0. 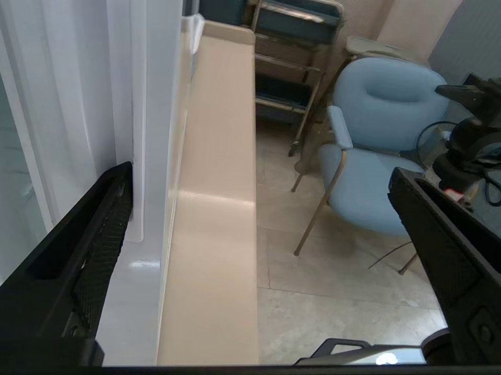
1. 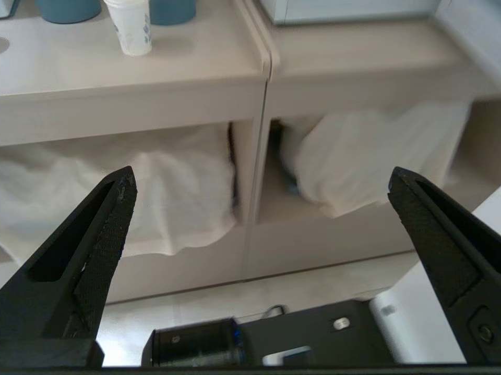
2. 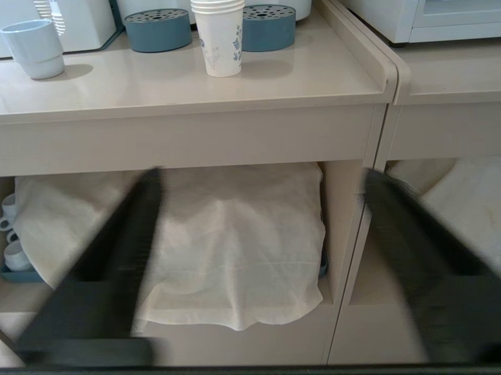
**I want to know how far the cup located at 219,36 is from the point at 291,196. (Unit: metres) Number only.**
0.38

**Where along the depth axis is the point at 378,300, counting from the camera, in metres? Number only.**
0.75

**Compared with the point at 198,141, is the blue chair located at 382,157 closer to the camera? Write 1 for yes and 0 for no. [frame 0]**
0

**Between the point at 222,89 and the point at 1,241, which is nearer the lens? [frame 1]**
point at 222,89

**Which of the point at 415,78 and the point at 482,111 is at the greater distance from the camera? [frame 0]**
point at 415,78

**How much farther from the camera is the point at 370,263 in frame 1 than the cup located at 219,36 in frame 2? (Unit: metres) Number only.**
0.90

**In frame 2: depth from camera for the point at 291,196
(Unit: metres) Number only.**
0.73

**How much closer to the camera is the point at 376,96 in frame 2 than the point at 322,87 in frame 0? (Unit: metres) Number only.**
1.67

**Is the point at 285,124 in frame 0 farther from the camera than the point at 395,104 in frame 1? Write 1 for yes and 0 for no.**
1

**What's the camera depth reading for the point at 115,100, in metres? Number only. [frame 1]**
0.55

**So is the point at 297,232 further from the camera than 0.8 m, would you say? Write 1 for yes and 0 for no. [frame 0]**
1

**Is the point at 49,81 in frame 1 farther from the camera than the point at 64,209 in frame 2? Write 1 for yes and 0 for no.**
0

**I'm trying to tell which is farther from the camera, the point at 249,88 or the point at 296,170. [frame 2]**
point at 296,170

